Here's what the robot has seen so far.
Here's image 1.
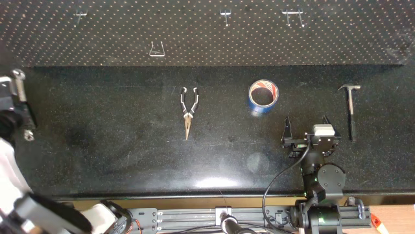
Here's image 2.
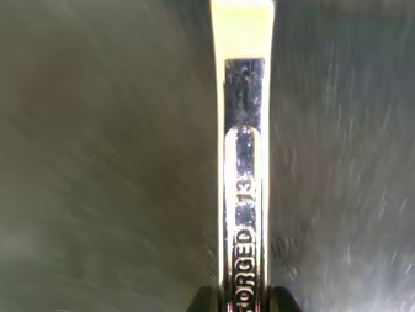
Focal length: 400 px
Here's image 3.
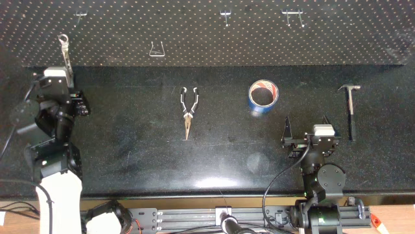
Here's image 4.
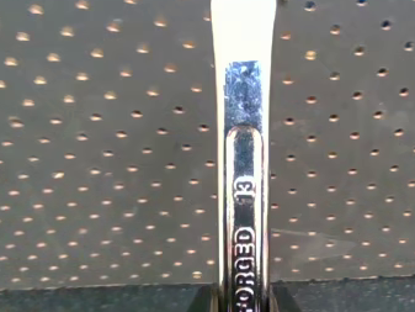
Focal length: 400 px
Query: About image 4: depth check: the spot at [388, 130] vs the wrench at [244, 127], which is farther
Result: the spot at [388, 130]
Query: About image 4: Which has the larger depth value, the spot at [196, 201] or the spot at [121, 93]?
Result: the spot at [196, 201]
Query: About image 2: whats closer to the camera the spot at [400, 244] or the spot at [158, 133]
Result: the spot at [400, 244]
